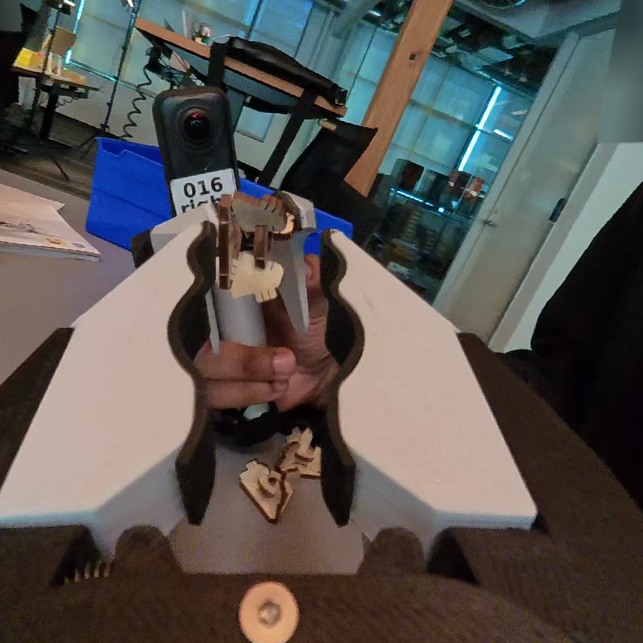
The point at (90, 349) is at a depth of 86 millimeters.
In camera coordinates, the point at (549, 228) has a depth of 3334 millimeters.
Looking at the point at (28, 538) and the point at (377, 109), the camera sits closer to the point at (28, 538).
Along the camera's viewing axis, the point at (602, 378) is 350 millimeters out.
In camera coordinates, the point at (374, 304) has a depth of 103 millimeters.
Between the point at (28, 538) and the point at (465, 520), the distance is 55 millimeters.
